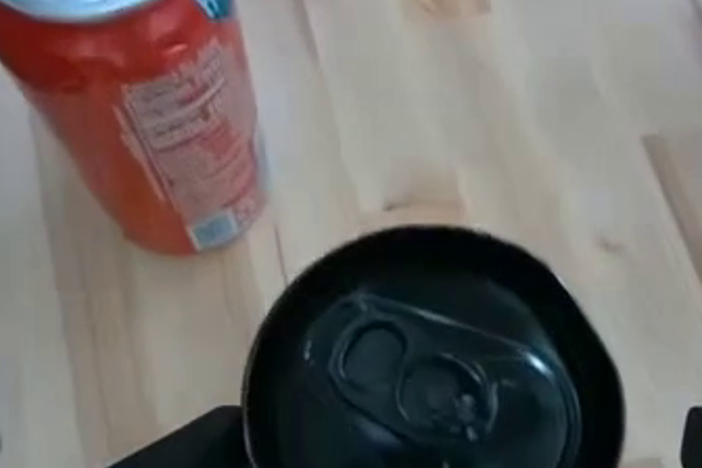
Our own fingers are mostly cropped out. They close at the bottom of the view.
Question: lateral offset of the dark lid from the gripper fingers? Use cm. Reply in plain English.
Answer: Roughly 0.8 centimeters to the left.

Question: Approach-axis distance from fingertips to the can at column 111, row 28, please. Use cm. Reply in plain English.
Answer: Looks like 7.9 centimeters.

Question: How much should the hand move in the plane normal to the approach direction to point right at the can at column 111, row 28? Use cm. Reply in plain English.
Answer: You'd move 8.4 centimeters to the left and 6.6 centimeters up.

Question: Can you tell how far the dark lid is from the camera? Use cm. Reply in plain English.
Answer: It's roughly 9.7 centimeters from the lens.

